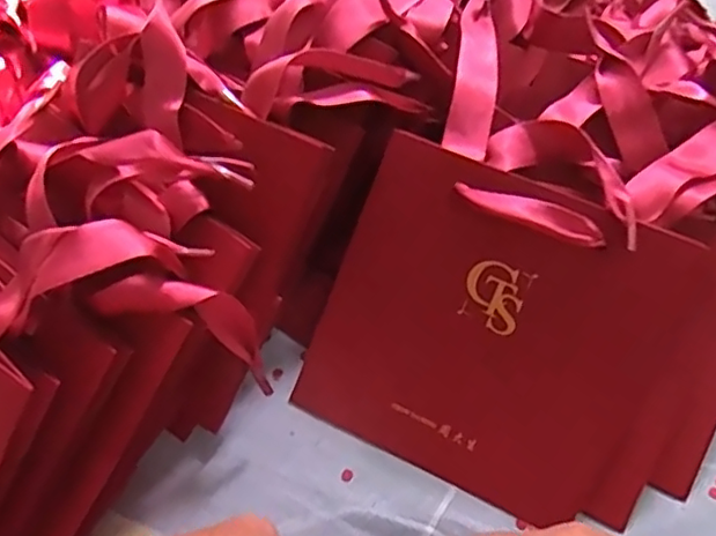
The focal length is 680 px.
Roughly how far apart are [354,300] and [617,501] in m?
0.146

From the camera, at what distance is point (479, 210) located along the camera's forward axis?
29.4 cm

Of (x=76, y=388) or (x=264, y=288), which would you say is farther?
(x=264, y=288)

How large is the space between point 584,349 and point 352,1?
0.195 m

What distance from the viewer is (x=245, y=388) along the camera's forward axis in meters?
0.333

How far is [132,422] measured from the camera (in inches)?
10.48

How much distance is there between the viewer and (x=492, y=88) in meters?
0.314

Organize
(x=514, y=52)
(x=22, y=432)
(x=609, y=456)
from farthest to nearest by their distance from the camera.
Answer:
(x=514, y=52) > (x=609, y=456) > (x=22, y=432)

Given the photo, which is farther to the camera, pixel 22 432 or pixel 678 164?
pixel 678 164

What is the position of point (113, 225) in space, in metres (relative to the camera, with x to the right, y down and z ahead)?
(-0.088, -0.015, 0.246)

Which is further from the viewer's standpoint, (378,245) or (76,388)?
(378,245)

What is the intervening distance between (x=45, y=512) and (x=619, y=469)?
0.233 m

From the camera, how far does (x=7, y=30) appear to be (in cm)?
41.3

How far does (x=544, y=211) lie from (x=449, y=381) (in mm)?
86

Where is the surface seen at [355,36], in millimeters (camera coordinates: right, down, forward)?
(-1, -110, 324)

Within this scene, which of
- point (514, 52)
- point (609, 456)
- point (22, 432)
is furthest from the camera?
point (514, 52)

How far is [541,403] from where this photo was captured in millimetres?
295

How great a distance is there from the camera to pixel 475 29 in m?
0.332

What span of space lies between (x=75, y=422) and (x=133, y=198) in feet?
0.291

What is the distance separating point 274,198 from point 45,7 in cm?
20.4

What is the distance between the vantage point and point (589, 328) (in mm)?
286

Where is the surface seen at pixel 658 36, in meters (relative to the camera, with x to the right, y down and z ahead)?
(0.144, -0.111, 0.329)

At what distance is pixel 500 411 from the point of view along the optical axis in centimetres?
30.1
